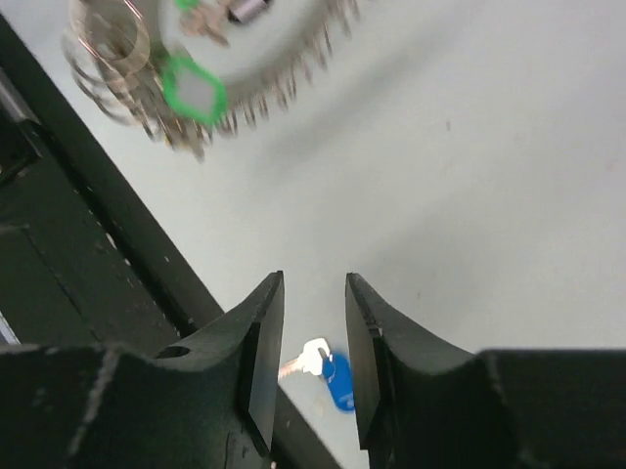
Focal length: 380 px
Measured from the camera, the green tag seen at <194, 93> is 171 millimeters away.
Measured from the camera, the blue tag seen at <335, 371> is 306 millimeters away.
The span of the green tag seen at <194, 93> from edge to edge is 24 millimeters.
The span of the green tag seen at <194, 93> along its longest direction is 35 millimeters.
